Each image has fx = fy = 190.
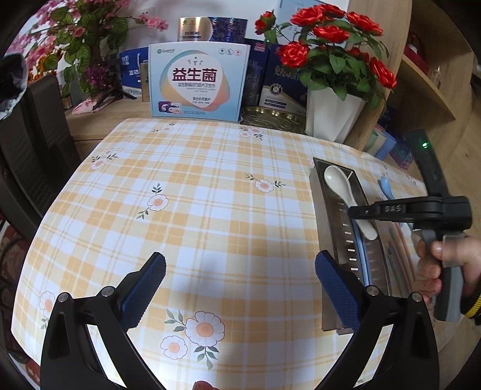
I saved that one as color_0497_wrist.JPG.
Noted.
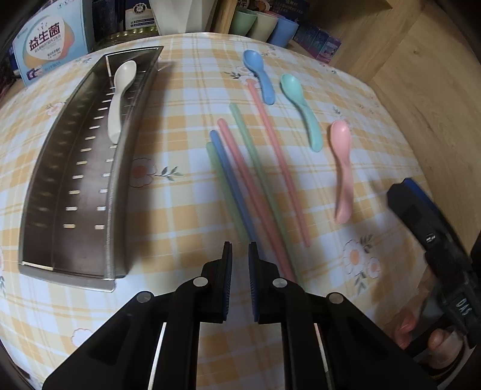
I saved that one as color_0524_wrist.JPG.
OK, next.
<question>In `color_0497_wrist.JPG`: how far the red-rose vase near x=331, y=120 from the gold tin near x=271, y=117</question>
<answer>224 mm</answer>
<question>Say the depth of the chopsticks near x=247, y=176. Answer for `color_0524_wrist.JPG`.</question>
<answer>167 mm</answer>
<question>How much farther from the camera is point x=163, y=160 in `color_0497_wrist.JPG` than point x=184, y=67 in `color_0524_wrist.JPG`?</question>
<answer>89 mm</answer>
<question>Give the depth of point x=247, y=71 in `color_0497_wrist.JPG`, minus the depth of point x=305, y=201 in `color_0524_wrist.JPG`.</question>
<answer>317 mm</answer>
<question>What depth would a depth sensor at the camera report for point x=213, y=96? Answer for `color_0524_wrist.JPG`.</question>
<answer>203 mm</answer>
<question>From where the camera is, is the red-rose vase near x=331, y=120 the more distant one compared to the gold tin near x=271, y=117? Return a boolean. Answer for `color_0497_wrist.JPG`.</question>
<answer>False</answer>
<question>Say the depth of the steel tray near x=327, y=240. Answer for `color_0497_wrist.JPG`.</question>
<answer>211 mm</answer>
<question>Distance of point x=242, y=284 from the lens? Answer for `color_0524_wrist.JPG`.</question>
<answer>130 mm</answer>
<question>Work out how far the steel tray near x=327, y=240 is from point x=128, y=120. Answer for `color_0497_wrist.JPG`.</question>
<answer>538 mm</answer>
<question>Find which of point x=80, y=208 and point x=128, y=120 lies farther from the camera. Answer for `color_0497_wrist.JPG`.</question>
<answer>Point x=128, y=120</answer>
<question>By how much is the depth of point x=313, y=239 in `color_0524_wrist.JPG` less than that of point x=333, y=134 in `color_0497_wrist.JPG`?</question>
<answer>281 mm</answer>
